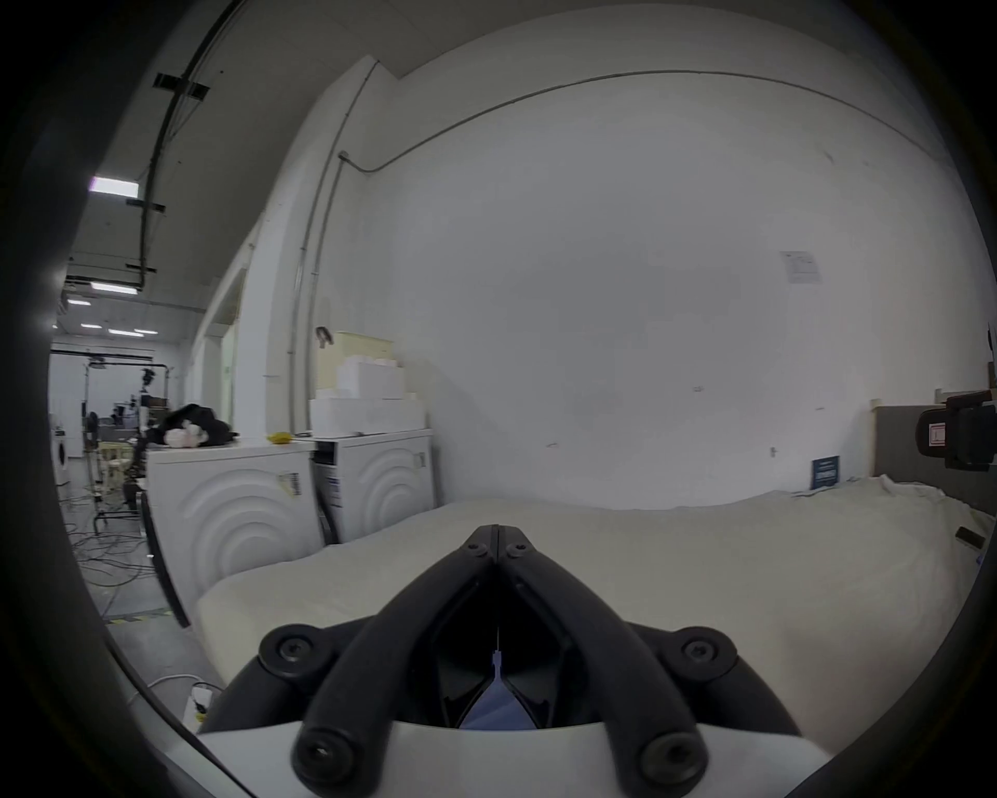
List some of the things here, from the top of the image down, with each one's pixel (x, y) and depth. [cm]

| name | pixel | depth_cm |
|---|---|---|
| yellow object | [344, 345] | 126.6 |
| white foam box | [358, 378] | 111.4 |
| white foam box | [332, 417] | 97.5 |
| white washing machine | [369, 483] | 105.3 |

